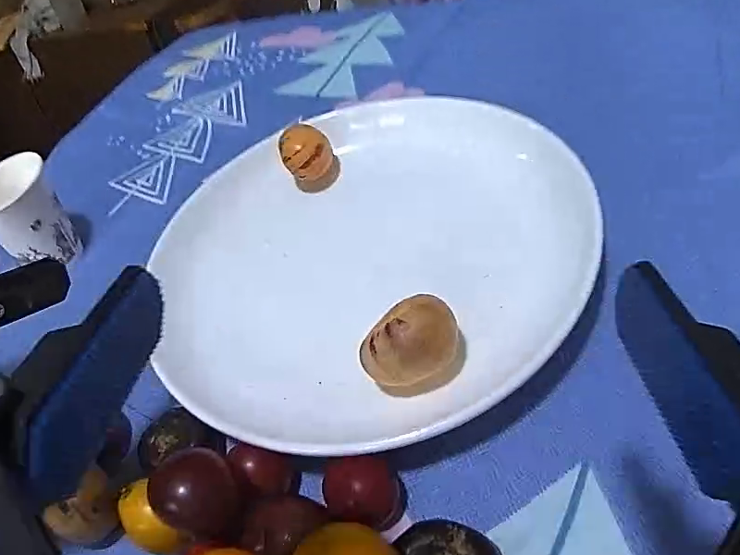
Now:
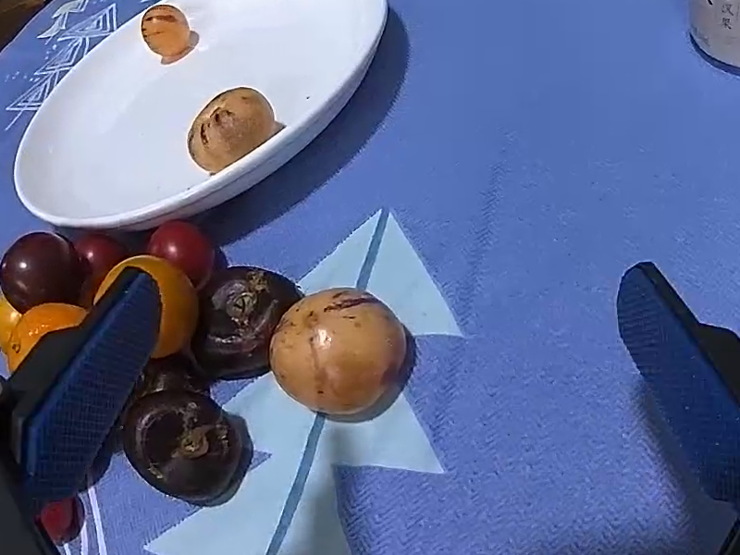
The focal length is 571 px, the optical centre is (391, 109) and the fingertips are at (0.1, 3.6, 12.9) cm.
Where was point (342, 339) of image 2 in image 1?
out of view
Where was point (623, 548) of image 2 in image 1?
out of view
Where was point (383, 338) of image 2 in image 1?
out of view
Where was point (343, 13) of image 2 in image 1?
[549, 224]
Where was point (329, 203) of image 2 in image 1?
[524, 445]
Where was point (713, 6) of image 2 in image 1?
out of view
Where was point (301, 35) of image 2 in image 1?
[487, 220]
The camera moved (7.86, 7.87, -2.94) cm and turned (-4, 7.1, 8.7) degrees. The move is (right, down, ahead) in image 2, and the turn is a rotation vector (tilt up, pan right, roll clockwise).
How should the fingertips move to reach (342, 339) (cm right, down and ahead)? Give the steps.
Match in image 1: out of view, so can't triangulate
Depth by eye ≈ 16.5 cm
Right of the camera ≈ -1.5 cm
Down from the camera ≈ 7.1 cm
Offset = (right, down, depth) - fingertips = (-1.5, 7.1, 16.5) - (0.1, 3.6, 12.9) = (-1.6, 3.5, 3.6) cm
Between the fingers? no
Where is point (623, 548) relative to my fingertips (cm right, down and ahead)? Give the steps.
Match in image 1: out of view, so can't triangulate
Depth by eye ≈ 11.4 cm
Right of the camera ≈ 6.5 cm
Down from the camera ≈ 12.2 cm
Offset = (right, down, depth) - fingertips = (6.5, 12.2, 11.4) - (0.1, 3.6, 12.9) = (6.4, 8.6, -1.5) cm
Between the fingers? no
